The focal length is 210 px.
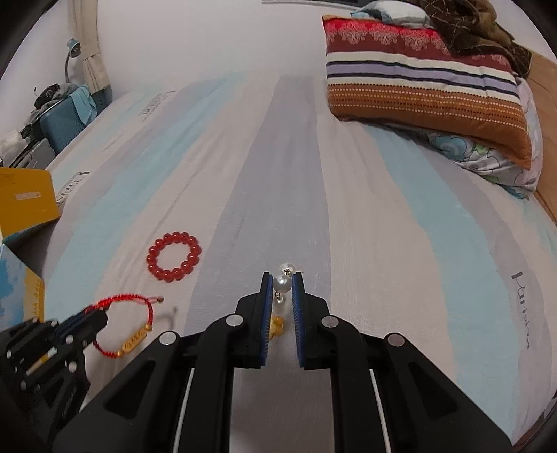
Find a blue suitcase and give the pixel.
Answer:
(62, 115)

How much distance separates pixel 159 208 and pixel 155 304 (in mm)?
165

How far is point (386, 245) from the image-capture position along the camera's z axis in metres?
0.26

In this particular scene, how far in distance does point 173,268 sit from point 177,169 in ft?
0.77

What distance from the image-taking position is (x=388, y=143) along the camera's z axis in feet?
1.56

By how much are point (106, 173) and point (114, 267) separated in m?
0.33

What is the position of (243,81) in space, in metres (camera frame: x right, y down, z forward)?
(-0.178, -0.624, 0.754)

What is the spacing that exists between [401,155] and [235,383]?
53.3cm

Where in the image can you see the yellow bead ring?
(277, 326)

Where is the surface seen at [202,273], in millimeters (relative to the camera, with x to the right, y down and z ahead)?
(-94, 53, 229)

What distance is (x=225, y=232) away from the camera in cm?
27.1

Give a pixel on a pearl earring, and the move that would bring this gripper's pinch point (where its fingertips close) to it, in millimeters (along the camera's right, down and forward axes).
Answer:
(281,284), offset (-3, -2, -3)

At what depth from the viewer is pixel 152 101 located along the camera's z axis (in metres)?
0.70

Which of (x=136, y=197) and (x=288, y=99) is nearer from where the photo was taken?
(x=136, y=197)

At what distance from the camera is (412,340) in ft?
0.57

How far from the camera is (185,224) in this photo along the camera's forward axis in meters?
0.28

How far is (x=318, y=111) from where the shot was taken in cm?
58.7

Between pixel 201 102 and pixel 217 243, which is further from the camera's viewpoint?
pixel 201 102

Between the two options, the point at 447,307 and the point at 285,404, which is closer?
the point at 285,404

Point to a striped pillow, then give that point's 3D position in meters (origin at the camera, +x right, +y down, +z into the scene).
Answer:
(424, 93), at (0.359, -0.341, 0.383)

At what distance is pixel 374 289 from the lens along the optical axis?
0.22 meters
